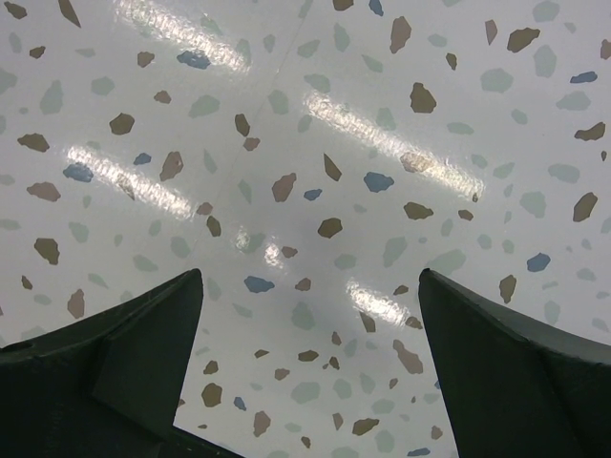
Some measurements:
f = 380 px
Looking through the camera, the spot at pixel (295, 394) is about 26 cm away.
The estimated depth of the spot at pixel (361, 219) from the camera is 24 cm.
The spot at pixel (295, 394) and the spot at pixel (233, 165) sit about 16 cm from each other.
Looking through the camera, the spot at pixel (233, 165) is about 24 cm away.
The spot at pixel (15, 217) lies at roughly 24 cm from the camera.
